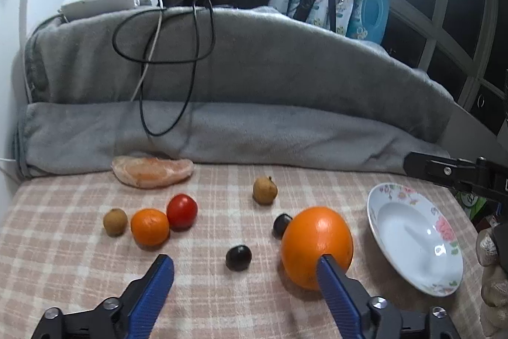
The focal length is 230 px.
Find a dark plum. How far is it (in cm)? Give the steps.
Location: (238, 257)
Edges: (225, 258), (251, 258)
Size in pixels = 251 - 225 = 26 px
Real size ~ 2.3 cm
Depth = focal length * real size / size in pixels = 230 * 2.3 / 26 = 20.3 cm
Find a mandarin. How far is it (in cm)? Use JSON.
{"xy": [149, 226], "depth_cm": 18.6}
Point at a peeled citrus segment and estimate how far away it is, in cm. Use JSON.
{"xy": [151, 171], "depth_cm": 23.9}
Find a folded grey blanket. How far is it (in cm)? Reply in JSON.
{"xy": [231, 99], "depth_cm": 29.9}
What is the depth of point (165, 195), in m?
0.248
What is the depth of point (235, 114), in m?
0.280
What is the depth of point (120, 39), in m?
0.206
